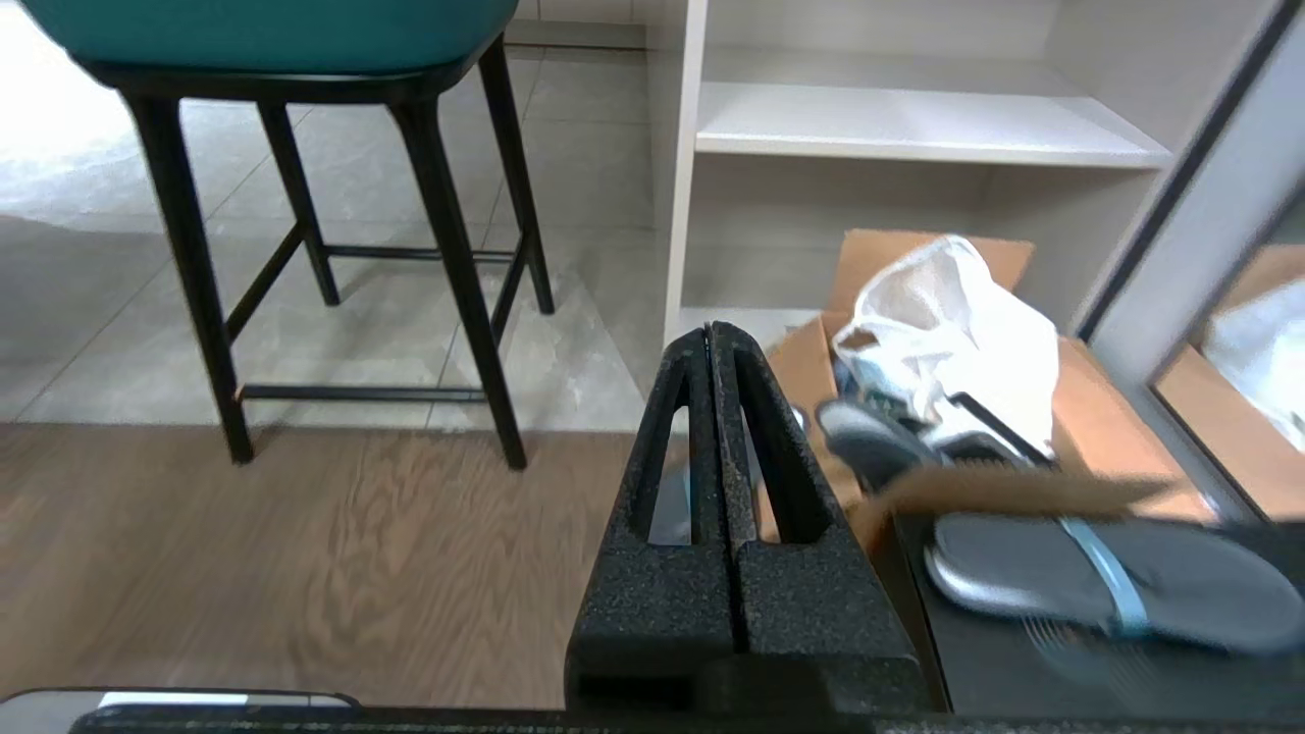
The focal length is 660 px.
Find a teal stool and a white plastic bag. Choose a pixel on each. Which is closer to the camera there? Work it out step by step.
Teal stool: pixel (269, 52), depth: about 56.4 cm
White plastic bag: pixel (962, 337), depth: about 79.4 cm
Depths: 56.4 < 79.4
Closer: teal stool
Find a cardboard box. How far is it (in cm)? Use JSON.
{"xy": [1107, 447], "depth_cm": 74.9}
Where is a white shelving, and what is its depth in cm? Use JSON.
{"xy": [795, 103], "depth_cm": 81.1}
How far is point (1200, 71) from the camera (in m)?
0.728
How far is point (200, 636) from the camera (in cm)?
77.1
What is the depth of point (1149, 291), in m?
0.836
